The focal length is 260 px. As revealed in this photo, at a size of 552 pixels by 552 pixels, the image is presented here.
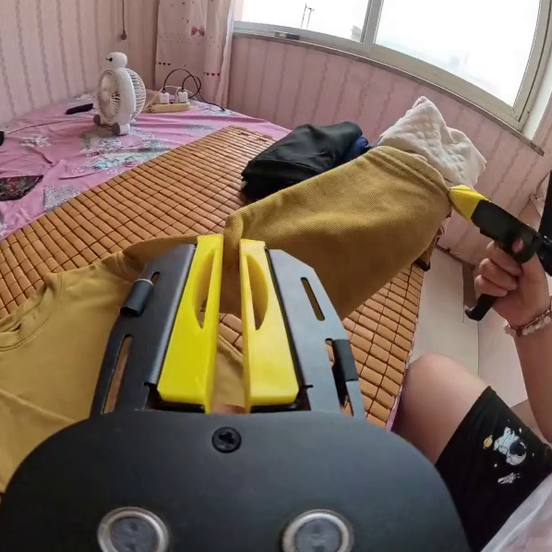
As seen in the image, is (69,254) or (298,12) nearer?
(69,254)

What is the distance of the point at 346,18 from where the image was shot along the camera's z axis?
88.9 centimetres

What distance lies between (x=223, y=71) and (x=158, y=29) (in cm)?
60.7

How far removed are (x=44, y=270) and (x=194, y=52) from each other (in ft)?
4.94

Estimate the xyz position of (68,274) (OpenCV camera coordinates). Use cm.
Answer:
(-33.2, 1.0, 33.3)

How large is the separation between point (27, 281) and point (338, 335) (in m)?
0.50

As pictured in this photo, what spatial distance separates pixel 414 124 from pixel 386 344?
0.46m

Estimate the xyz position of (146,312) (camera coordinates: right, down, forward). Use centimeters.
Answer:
(-4.2, 1.3, 7.8)

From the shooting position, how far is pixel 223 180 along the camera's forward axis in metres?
0.60

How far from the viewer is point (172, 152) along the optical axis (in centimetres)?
64.8

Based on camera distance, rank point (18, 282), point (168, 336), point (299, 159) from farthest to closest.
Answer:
1. point (299, 159)
2. point (18, 282)
3. point (168, 336)

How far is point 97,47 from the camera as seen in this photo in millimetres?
831

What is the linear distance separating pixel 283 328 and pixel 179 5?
1.86 m

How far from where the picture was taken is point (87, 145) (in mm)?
608

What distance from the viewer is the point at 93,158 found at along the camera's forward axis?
1.865ft

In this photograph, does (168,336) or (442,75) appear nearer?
(168,336)

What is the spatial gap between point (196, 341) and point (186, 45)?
5.780ft

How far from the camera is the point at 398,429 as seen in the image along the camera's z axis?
0.36 meters

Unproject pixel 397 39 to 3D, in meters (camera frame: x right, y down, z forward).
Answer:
(0.679, -1.141, 0.881)

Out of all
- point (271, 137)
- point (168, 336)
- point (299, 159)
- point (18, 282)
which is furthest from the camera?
point (271, 137)

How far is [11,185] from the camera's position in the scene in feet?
1.39

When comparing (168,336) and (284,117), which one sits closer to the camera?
(168,336)

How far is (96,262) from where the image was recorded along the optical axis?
36.6 cm
